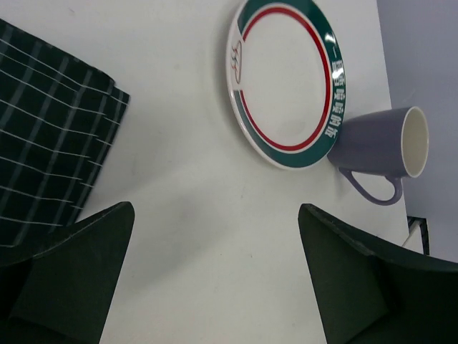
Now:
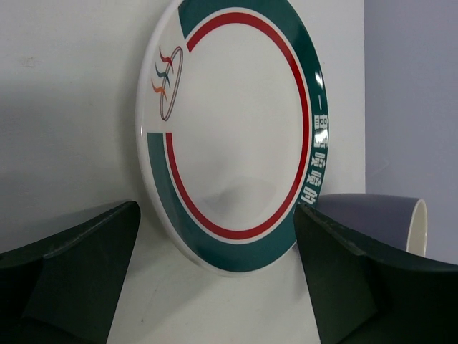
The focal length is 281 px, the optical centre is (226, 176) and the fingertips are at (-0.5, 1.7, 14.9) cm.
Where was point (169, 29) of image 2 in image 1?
[234, 32]
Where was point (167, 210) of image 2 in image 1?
[248, 130]
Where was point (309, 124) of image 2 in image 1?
[329, 70]
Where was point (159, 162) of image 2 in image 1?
[240, 106]
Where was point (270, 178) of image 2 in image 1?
[305, 112]
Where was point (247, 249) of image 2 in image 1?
[295, 156]
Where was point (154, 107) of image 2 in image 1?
[233, 77]
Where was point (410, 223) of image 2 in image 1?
[402, 127]
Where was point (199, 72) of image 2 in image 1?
[251, 52]
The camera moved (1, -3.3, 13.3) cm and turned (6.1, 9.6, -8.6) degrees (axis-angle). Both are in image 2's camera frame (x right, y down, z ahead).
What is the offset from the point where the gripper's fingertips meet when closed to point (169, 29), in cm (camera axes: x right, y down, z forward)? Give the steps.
In image 1: (234, 32)
Lens distortion: small
With the camera's turn undone = (234, 32) rotated by (-6.1, -9.6, 8.6) degrees = (206, 67)
Disparity in y = 67 - 29 = 38 px
Pixels from centre = 67 - 176 = -109 px
Depth = (focal length * move down - pixels from centre * move ahead) / disparity = (281 * (-3.3) - (-109) * 13.3) / 38 = (-927.3 - (-1449.7)) / 38 = 522.4 / 38 = 13.7 cm
Right of the camera = (x - centre x) * depth / focal length = (169 - 226) * 13.7 / 281 = -2.8 cm
Down from the camera = (y - centre y) * depth / focal length = (29 - 176) * 13.7 / 281 = -7.2 cm
Offset = (right, down, depth) - fingertips = (-2.8, -7.2, 13.7) - (-0.5, 1.7, 14.9) = (-2.3, -8.9, -1.2) cm
Between the fingers? no
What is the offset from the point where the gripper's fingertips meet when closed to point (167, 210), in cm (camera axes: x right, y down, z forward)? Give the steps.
In image 1: (248, 130)
Lens distortion: small
With the camera's turn undone = (248, 130) rotated by (-6.1, -9.6, 8.6) degrees = (205, 161)
Disparity in y = 161 - 210 = -49 px
Pixels from centre = 161 - 176 = -15 px
Depth = (focal length * move down - pixels from centre * move ahead) / disparity = (281 * (-3.3) - (-15) * 13.3) / (-49) = (-927.3 - (-199.5)) / (-49) = -727.8 / (-49) = 14.9 cm
Right of the camera = (x - centre x) * depth / focal length = (167 - 226) * 14.9 / 281 = -3.1 cm
Down from the camera = (y - centre y) * depth / focal length = (210 - 176) * 14.9 / 281 = 1.8 cm
Offset = (right, down, depth) - fingertips = (-3.1, 1.8, 14.9) - (-0.5, 1.7, 14.9) = (-2.6, 0.1, 0.0) cm
Between the fingers? maybe
